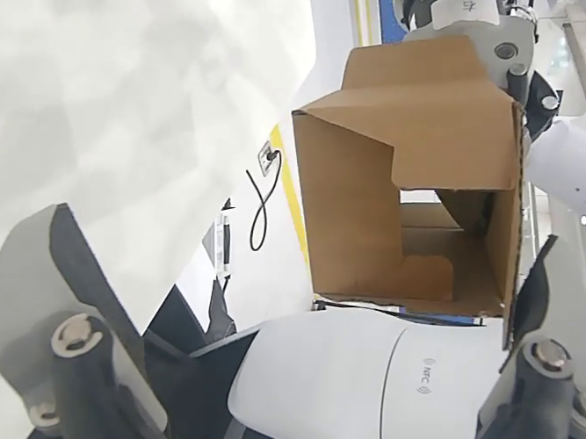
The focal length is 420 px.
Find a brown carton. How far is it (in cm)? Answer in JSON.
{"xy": [351, 218], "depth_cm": 16.5}
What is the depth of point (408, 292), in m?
0.172
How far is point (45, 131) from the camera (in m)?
0.259
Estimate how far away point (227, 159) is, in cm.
47.9
